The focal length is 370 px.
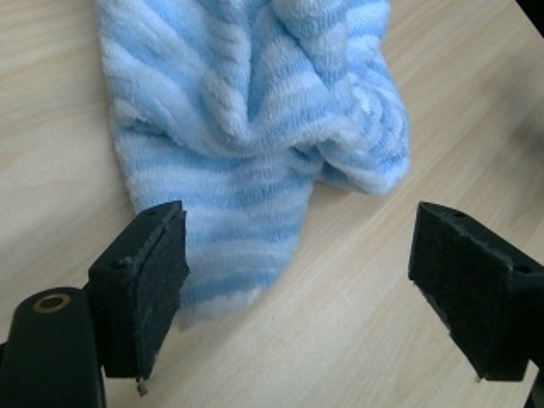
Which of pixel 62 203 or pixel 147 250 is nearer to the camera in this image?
pixel 147 250

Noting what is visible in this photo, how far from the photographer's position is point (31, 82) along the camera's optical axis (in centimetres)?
15.1

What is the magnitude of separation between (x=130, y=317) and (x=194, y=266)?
0.217 feet

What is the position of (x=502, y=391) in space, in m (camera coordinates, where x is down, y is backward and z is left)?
(0.105, -0.207, -0.129)

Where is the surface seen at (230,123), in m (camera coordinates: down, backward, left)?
(-0.028, -0.129, 0.015)

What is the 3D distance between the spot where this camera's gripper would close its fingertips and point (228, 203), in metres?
0.05

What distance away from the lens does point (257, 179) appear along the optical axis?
153 mm

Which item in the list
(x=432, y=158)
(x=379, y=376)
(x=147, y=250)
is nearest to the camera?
(x=147, y=250)

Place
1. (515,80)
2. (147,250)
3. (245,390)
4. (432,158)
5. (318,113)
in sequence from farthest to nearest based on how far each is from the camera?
1. (515,80)
2. (432,158)
3. (245,390)
4. (318,113)
5. (147,250)

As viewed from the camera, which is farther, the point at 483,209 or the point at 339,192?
the point at 483,209

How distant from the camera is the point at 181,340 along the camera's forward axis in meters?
0.15

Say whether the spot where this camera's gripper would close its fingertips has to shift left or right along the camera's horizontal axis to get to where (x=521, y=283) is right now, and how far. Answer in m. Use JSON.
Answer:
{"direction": "right", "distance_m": 0.037}

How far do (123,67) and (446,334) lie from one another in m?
0.21

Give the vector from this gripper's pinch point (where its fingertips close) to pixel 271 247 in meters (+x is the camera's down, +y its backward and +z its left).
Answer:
(0.010, -0.036, 0.008)

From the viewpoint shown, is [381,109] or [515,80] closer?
[381,109]

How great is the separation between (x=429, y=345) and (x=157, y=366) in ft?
0.46

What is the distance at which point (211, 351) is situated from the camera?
150 millimetres

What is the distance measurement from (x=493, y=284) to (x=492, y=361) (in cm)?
1.5

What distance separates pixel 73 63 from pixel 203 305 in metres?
0.12

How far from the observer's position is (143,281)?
0.07 metres

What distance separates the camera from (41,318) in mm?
61

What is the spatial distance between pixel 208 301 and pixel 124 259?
2.78 inches

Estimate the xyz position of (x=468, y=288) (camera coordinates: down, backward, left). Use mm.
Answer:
(18, -80, -42)

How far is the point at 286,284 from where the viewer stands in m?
0.17

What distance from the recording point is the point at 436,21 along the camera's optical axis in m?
0.29

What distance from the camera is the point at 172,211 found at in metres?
0.09

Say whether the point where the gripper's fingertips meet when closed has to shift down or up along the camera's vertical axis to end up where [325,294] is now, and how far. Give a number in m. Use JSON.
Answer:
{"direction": "down", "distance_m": 0.036}
